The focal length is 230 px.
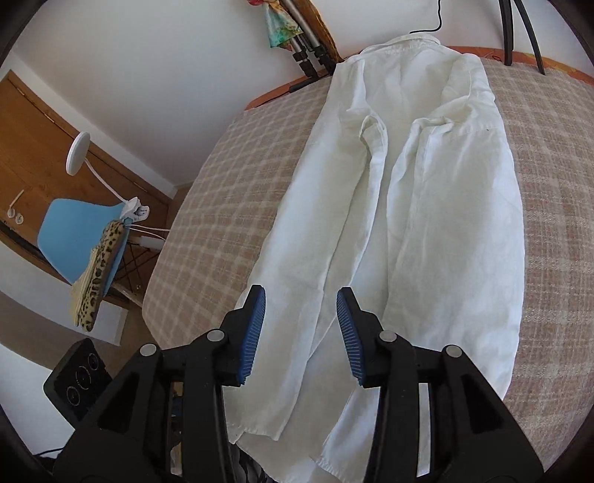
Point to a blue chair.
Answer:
(74, 237)

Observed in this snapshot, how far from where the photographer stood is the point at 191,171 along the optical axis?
120.7 cm

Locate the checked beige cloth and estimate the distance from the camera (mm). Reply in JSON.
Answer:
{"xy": [208, 207], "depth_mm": 383}

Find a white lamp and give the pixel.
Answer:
[77,152]

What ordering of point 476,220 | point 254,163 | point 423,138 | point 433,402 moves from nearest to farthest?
point 433,402
point 476,220
point 423,138
point 254,163

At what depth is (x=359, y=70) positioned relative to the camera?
265mm

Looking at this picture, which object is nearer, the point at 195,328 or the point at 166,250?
the point at 195,328

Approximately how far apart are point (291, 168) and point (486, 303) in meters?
0.265

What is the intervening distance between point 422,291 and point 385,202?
3.25 inches

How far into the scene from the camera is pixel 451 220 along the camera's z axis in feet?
0.465

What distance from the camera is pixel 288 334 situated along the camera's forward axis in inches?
6.86

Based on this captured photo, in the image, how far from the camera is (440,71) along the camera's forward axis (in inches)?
8.27

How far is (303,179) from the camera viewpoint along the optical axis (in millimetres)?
246

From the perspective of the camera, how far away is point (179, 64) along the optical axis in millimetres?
488

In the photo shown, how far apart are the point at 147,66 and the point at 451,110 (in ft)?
2.885

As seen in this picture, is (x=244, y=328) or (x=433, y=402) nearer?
(x=433, y=402)

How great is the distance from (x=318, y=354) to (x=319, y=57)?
1.608 ft

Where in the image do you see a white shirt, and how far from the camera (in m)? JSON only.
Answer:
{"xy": [426, 207], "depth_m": 0.159}

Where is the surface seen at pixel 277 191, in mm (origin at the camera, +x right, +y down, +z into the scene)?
(-26, -56, 287)

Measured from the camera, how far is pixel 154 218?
1397 mm

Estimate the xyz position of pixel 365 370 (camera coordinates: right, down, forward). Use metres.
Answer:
(0.021, 0.043, 0.061)
